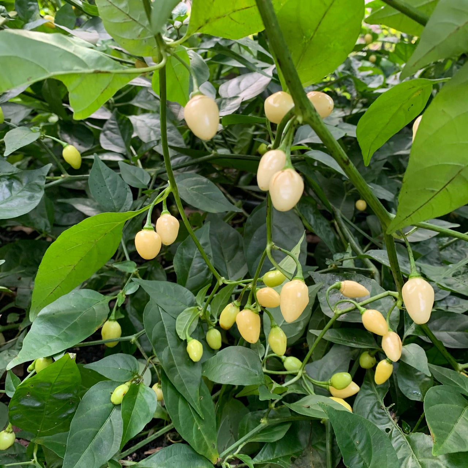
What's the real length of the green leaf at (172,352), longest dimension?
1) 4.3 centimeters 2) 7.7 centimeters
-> 2
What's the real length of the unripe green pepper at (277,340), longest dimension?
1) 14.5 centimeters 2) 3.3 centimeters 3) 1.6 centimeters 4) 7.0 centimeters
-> 3
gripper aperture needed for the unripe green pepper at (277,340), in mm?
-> 10 millimeters
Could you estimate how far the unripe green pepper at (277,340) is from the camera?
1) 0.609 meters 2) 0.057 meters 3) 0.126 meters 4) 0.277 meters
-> 4
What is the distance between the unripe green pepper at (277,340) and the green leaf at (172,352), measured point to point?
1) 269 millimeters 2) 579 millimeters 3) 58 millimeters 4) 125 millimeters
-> 3
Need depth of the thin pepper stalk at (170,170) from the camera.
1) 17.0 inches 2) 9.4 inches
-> 2
